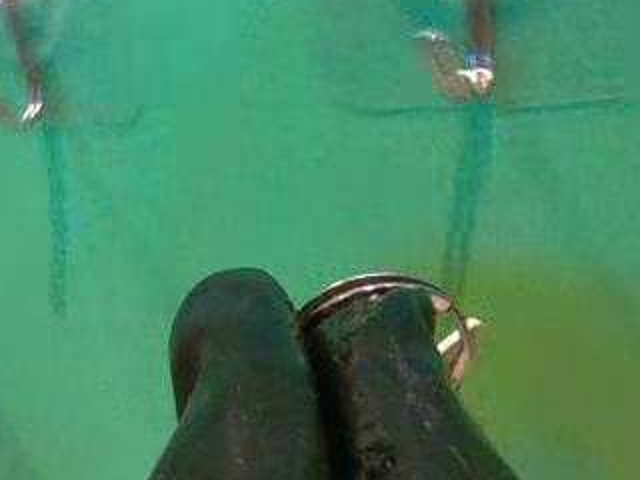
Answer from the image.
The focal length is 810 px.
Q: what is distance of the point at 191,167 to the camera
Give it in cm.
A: 16.3 centimetres.
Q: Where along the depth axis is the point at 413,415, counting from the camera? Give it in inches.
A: 2.8 inches.
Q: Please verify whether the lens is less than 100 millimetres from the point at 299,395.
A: Yes.
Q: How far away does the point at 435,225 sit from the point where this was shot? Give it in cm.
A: 14.2 centimetres.
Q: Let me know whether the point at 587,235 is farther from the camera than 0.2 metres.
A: No.
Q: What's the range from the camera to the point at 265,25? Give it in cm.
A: 14.4 centimetres.
